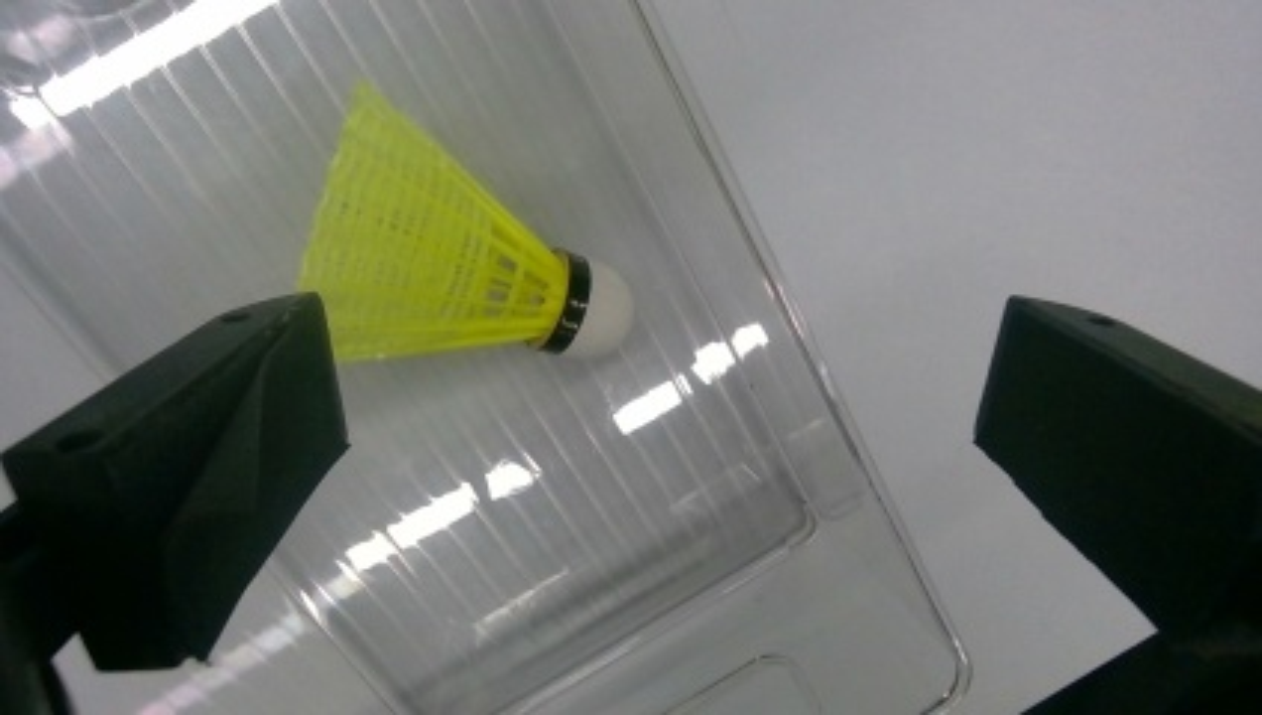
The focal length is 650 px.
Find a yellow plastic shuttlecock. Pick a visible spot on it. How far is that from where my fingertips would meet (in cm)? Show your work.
Where the fingertips would meet: pixel (659, 330), depth ≈ 10.8 cm
Yellow plastic shuttlecock: pixel (450, 260), depth ≈ 14.3 cm
Ahead = object depth - fingertip depth = 14.3 - 10.8 = 3.5 cm
Right of the fingertips ≈ -4.5 cm
Down from the fingertips ≈ -1.7 cm
Total distance = sqrt(ahead^2 + right^2 + down^2) = sqrt(3.5^2 + (-4.5)^2 + (-1.7)^2) = 5.9 cm
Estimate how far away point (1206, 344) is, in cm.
22.9
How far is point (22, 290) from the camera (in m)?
0.16
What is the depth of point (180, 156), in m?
0.16
